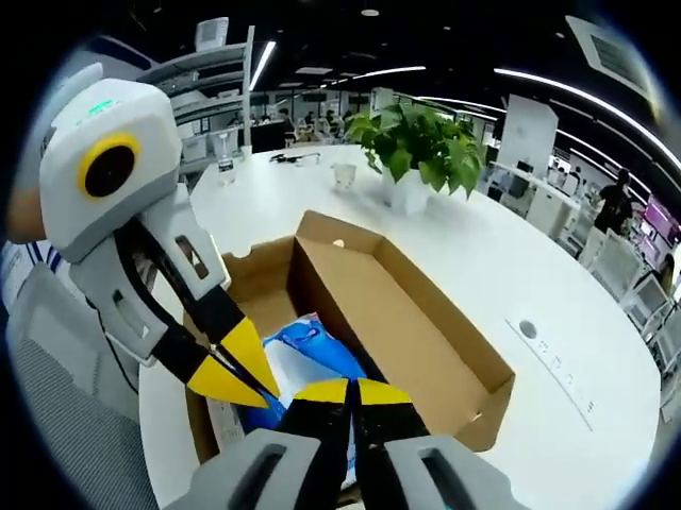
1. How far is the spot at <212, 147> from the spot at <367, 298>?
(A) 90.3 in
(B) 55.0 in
A
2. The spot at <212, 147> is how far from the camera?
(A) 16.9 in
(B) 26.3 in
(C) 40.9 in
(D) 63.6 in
D
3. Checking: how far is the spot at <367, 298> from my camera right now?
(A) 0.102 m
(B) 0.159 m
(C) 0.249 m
C
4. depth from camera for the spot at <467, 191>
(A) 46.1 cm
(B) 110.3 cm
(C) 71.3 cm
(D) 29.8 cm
A
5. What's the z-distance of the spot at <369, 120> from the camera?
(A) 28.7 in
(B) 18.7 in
B
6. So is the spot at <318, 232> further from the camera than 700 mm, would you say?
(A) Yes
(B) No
B
